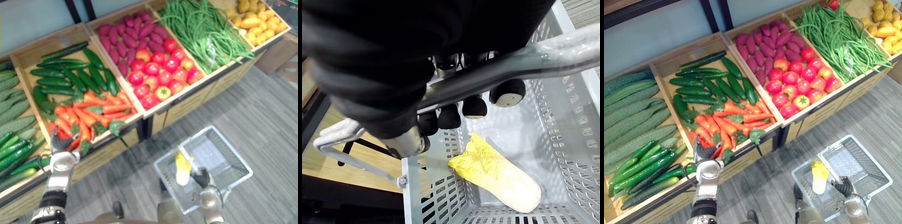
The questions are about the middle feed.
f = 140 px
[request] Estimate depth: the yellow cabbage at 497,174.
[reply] The depth is 28.8 centimetres.
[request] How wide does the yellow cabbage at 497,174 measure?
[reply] About 7.2 centimetres, judging by the image.
